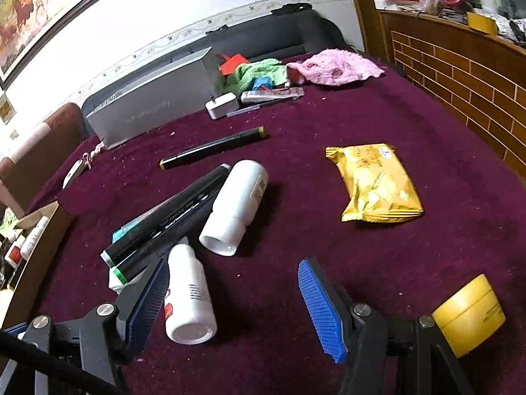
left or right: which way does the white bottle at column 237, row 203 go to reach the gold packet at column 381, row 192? right
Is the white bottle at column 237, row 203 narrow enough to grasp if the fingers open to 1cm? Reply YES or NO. NO
